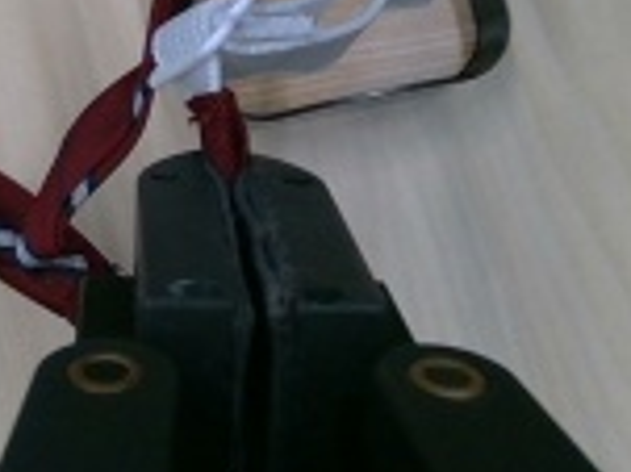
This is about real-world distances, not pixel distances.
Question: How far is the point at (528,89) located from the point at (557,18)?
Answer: Around 0.027 metres

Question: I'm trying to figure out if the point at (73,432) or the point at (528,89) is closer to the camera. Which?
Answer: The point at (73,432)

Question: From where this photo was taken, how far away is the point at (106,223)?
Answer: Around 0.292 metres

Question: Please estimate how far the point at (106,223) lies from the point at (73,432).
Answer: Around 0.235 metres

